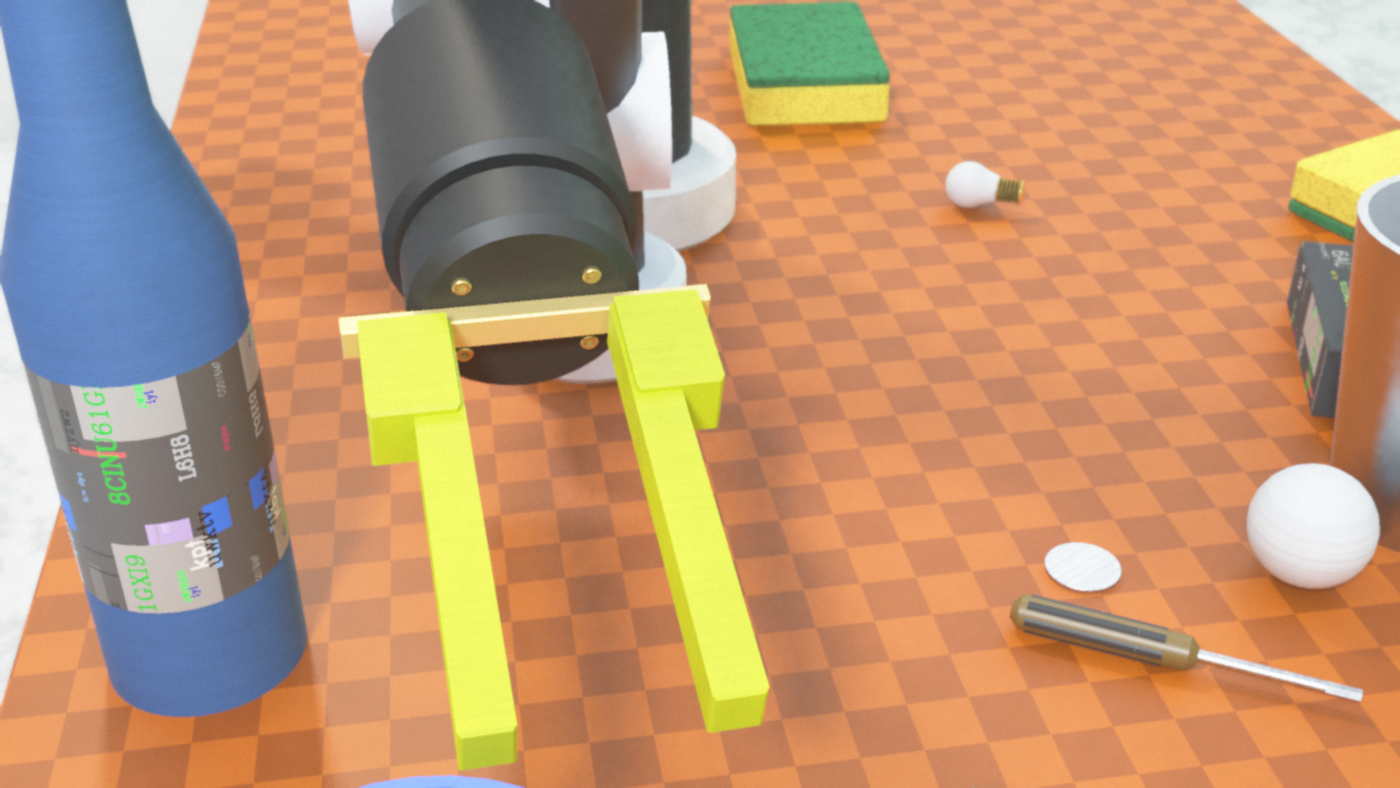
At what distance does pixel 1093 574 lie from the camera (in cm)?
51.8

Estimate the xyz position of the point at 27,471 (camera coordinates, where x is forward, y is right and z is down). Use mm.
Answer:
(2149, -911, 105)

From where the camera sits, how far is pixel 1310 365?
0.609m

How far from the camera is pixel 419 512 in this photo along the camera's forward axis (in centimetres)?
55.1

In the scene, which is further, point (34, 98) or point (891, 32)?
point (891, 32)

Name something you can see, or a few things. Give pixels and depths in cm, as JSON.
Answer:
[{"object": "bulb", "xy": [981, 186], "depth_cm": 73.7}, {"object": "coin", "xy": [1082, 568], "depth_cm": 52.1}]

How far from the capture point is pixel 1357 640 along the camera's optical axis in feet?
1.619

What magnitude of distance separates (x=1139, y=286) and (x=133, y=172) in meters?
0.442

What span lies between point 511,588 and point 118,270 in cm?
17.6

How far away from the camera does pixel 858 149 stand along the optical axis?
2.649 feet

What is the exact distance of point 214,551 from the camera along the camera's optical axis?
441 mm

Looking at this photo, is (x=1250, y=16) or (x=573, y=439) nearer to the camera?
(x=573, y=439)

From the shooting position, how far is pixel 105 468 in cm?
41.9

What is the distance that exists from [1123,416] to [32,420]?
78.41 inches

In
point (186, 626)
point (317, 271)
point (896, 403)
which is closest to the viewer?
point (186, 626)

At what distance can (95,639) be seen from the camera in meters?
0.497

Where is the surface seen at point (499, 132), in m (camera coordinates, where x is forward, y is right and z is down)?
(0.417, -0.053, -0.069)

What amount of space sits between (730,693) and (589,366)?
0.290 m
